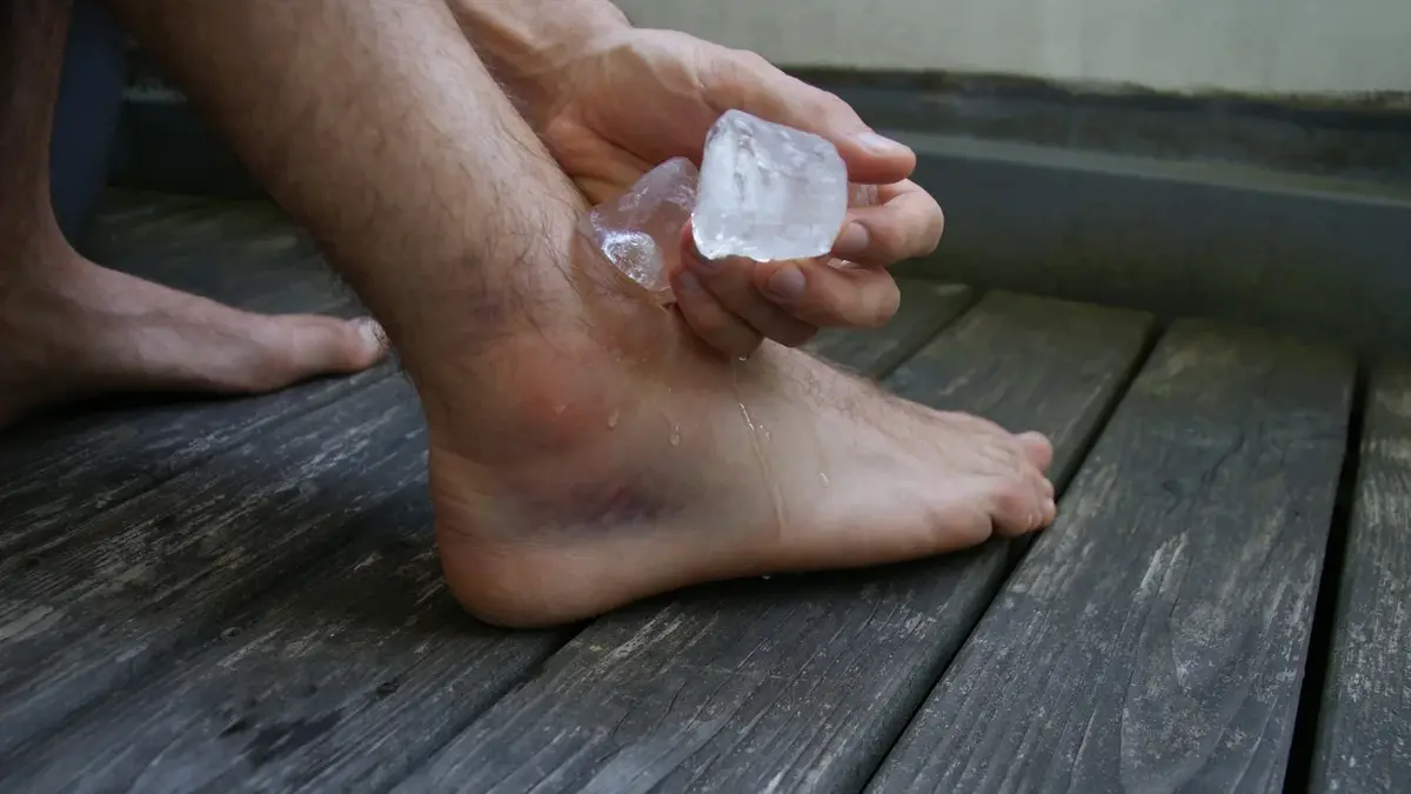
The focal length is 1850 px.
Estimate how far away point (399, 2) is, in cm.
67.6
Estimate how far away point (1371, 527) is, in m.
0.799
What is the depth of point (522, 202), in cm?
68.6
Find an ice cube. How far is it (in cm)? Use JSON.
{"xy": [768, 191], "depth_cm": 68.4}
